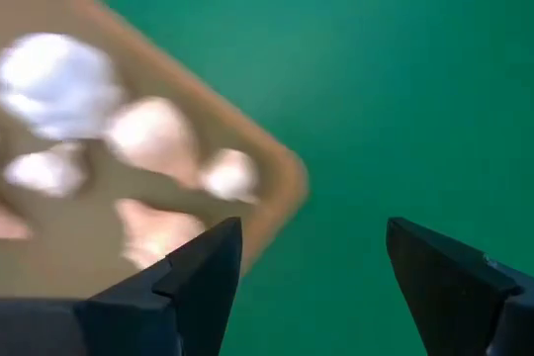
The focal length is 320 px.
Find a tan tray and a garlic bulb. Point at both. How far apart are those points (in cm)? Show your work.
Tan tray: pixel (67, 263), depth ~ 22.2 cm
Garlic bulb: pixel (58, 90), depth ~ 16.4 cm
Offset across the image ~ 11.0 cm
Depth offset = 22.2 - 16.4 = 5.8 cm
Distance = sqrt(offset across the image**2 + depth offset**2) = sqrt(11.0**2 + 5.8**2) = 12.4 cm
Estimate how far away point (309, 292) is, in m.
0.247
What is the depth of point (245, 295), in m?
0.241
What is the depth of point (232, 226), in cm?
9.8
